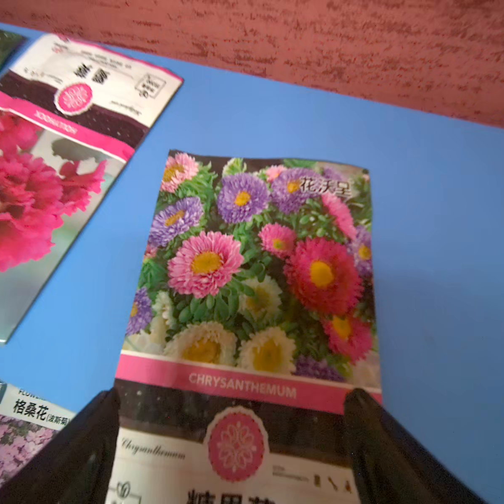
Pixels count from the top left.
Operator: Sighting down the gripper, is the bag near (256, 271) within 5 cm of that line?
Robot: Yes.
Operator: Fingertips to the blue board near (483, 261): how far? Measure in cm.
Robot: Approx. 13.5 cm.
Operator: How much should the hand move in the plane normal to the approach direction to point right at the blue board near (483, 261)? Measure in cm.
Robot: 12.2 cm right and 2.2 cm up.
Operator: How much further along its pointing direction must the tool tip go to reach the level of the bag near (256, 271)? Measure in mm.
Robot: Approx. 54 mm.
